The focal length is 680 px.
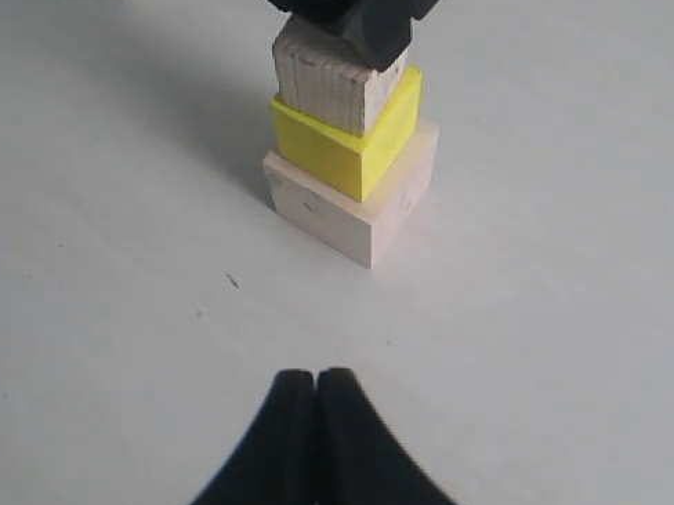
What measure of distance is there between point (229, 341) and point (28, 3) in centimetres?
36.5

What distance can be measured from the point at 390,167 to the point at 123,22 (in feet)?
1.002

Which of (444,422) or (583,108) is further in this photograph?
(583,108)

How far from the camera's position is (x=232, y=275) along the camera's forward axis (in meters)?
0.479

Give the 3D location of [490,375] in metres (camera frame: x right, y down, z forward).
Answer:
(0.098, 0.079, 0.444)

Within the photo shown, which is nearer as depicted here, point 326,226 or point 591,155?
point 326,226

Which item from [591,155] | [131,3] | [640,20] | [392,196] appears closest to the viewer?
[392,196]

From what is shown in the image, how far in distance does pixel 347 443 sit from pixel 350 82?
243 mm

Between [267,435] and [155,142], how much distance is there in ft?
1.527

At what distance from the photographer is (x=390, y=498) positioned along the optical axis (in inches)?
3.03

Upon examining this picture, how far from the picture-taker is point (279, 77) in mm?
347

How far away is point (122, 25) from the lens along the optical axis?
57.1 cm

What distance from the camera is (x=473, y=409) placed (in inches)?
17.19

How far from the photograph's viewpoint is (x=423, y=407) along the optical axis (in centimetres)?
43.8

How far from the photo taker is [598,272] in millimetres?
466

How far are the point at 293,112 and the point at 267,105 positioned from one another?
17.3cm

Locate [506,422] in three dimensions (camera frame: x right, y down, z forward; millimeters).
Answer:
(104, 105, 432)

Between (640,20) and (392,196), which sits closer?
(392,196)

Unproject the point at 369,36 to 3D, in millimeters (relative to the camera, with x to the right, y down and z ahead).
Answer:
(13, -90, 283)

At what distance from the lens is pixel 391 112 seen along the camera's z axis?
361 millimetres

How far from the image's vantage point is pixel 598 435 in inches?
16.80

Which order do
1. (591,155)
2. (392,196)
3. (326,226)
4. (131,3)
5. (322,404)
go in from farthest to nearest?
(131,3) → (591,155) → (326,226) → (392,196) → (322,404)

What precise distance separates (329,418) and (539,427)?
36.6cm
